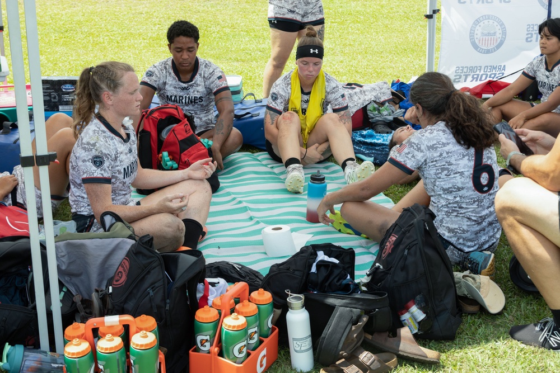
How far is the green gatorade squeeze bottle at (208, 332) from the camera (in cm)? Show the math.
Edges: (209, 306), (200, 352)
Real size ≈ 19.6 cm
Size in the image = sqrt((209 - 200)^2 + (352 - 306)^2) = 47 px
Focal length ≈ 590 px
Depth = focal length * real size / size in the image = 590 * 19.6 / 47 = 246.0 cm
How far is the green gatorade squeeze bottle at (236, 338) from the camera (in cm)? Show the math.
Edges: (234, 312), (234, 363)
Real size ≈ 20.4 cm
Size in the image = 363 - 312 = 51 px
Depth = focal length * real size / size in the image = 590 * 20.4 / 51 = 236.0 cm
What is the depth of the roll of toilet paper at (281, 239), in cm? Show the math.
Edges: (262, 240), (293, 240)
Real size ≈ 19.6 cm
Size in the image = 293 - 262 = 31 px
Depth = focal length * real size / size in the image = 590 * 19.6 / 31 = 373.0 cm
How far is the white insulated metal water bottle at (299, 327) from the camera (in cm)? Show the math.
Edges: (295, 294), (303, 372)
Real size ≈ 34.5 cm
Size in the image = sqrt((303 - 295)^2 + (372 - 294)^2) = 78 px
Depth = focal length * real size / size in the image = 590 * 34.5 / 78 = 261.0 cm
